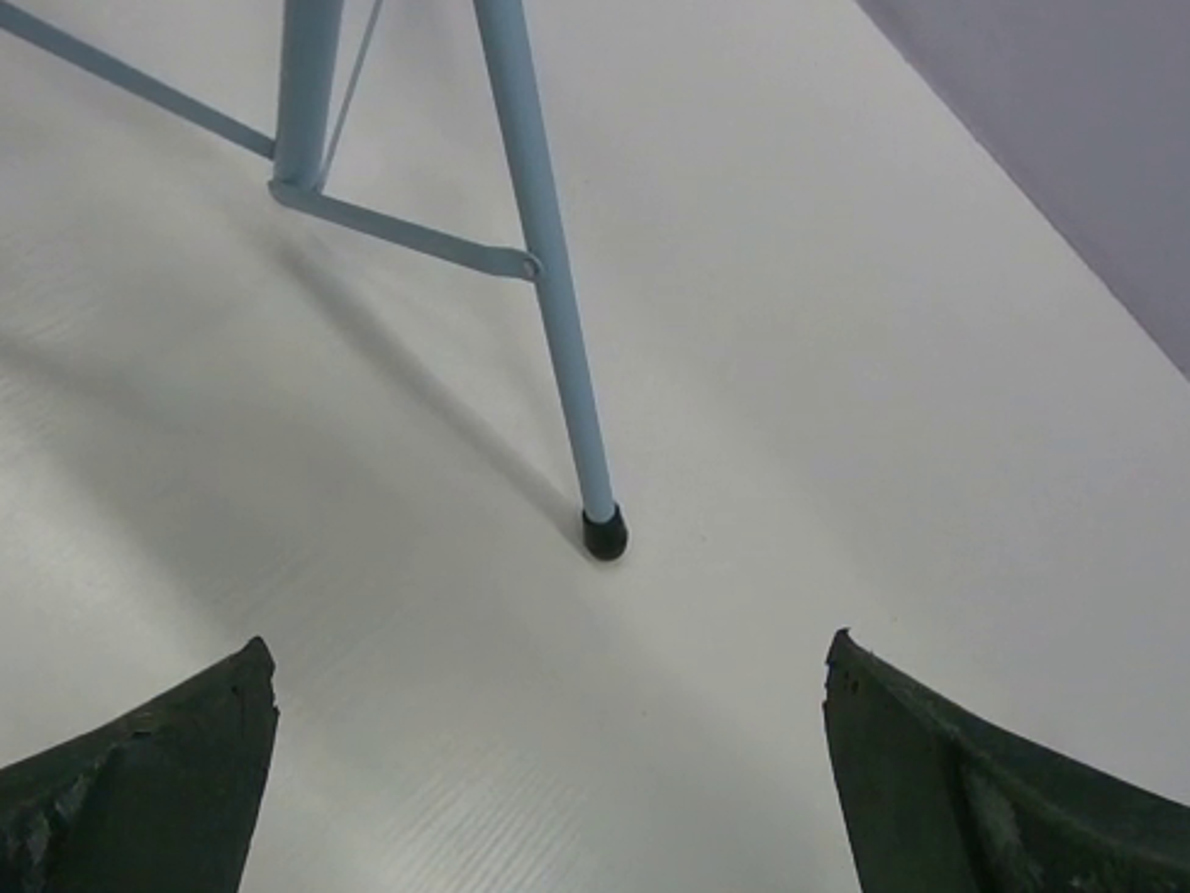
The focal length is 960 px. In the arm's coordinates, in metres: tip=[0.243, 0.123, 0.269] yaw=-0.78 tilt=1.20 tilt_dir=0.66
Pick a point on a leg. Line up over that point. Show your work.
Leg: at (523, 135)
Going straight down, the gripper lands at: (362, 780)
Offset right in the image ≈ 0.017 m
Offset up in the image ≈ 0.175 m
Image right, in the arm's axes = (cos(yaw), sin(yaw)) = (cos(-0.78), sin(-0.78)) = (0.711, -0.703)
Image up, in the arm's axes = (-sin(yaw), cos(yaw)) = (0.703, 0.711)
Move = offset right * image right + offset up * image up = 0.017 * (0.711, -0.703) + 0.175 * (0.703, 0.711) = (0.135, 0.112) m
Goal = tip + move = (0.243, 0.123) + (0.135, 0.112) = (0.378, 0.235) m
Length of the move = sqrt(0.135^2 + 0.112^2) = 0.175 m
Lined up before the move (within 0.02 m)? 0.175 >= 0.02, so no
